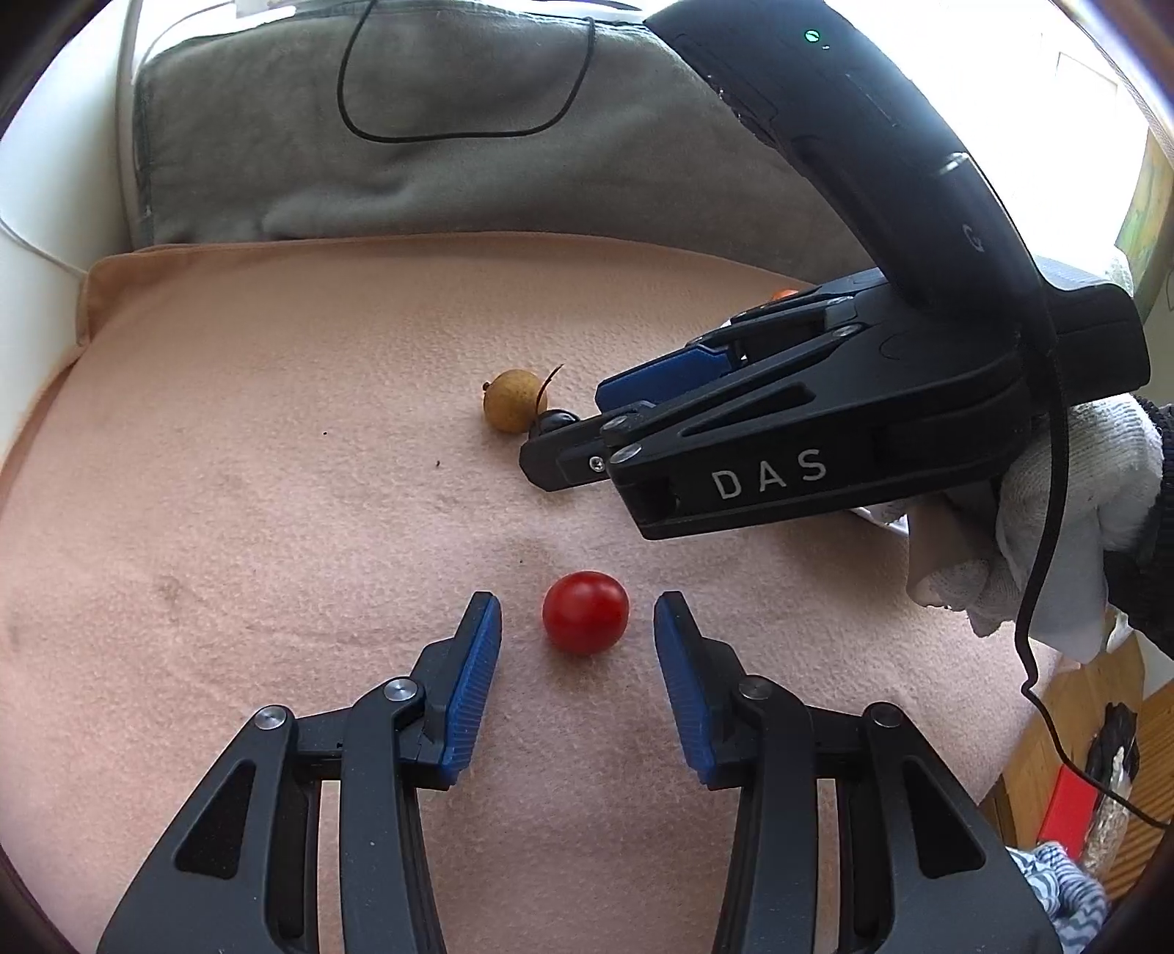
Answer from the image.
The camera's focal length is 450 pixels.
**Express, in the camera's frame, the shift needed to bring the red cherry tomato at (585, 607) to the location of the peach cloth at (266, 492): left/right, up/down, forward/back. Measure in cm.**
11.9 cm left, 3.2 cm up, 1.8 cm forward

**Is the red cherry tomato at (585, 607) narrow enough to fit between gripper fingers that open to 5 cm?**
Yes

